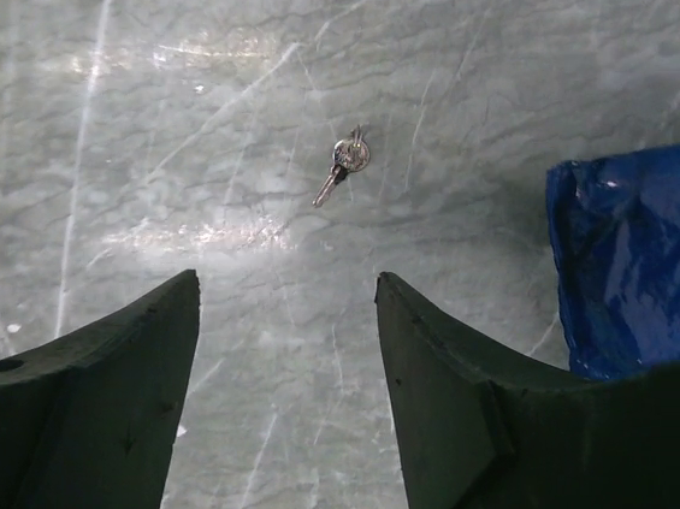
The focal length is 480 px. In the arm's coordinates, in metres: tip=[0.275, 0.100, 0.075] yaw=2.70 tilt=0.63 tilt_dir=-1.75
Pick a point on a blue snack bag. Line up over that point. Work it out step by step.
Blue snack bag: at (620, 249)
Spot straight below the gripper: (321, 224)
Gap right in the image: about 0.107 m
Gap up in the image: about 0.007 m (measured parallel to the ground, though from here the point appears below the landing spot)
Image right, in the arm's axes = (cos(yaw), sin(yaw)) = (cos(2.70), sin(2.70)) = (-0.904, 0.427)
Image up, in the arm's axes = (-sin(yaw), cos(yaw)) = (-0.427, -0.904)
Move = gap right * image right + gap up * image up = 0.107 * (-0.904, 0.427) + 0.007 * (-0.427, -0.904) = (-0.100, 0.039) m
Goal = tip + move = (0.275, 0.100) + (-0.100, 0.039) = (0.175, 0.139) m
Length of the move = sqrt((-0.100)^2 + 0.039^2) = 0.107 m
Lined up before moving (within 0.02 m)? 0.107 >= 0.02, so no
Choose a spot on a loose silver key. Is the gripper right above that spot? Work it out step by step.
Loose silver key: at (342, 164)
Spot straight below the gripper: (321, 224)
Gap right in the image: about 0.009 m
Gap up in the image: about 0.028 m
Image right, in the arm's axes = (cos(yaw), sin(yaw)) = (cos(2.70), sin(2.70)) = (-0.904, 0.427)
Image up, in the arm's axes = (-sin(yaw), cos(yaw)) = (-0.427, -0.904)
Move = gap right * image right + gap up * image up = 0.009 * (-0.904, 0.427) + 0.028 * (-0.427, -0.904) = (-0.020, -0.021) m
Goal = tip + move = (0.275, 0.100) + (-0.020, -0.021) = (0.255, 0.079) m
Length of the move = sqrt((-0.020)^2 + (-0.021)^2) = 0.029 m
Lined up (within 0.02 m)? 0.029 >= 0.02, so no
